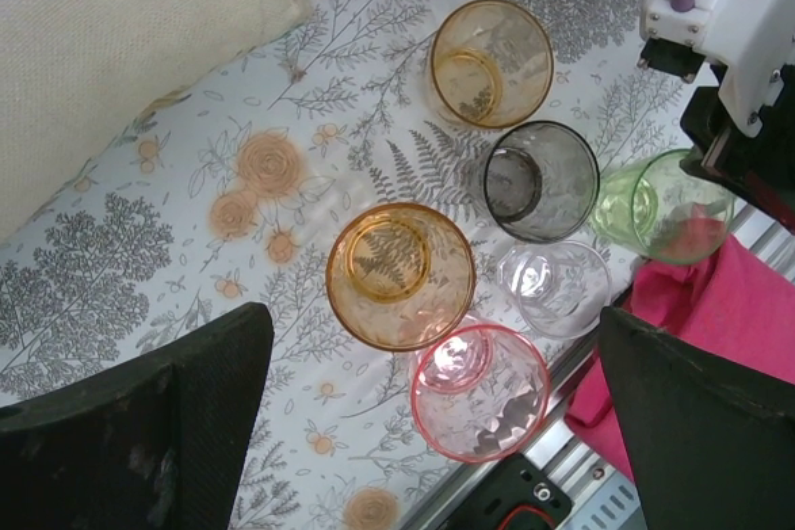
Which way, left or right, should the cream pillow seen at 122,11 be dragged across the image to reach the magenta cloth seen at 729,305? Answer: right
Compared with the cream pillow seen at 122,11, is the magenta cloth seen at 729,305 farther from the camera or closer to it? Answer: farther
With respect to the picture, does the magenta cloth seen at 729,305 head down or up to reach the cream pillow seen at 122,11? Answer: up
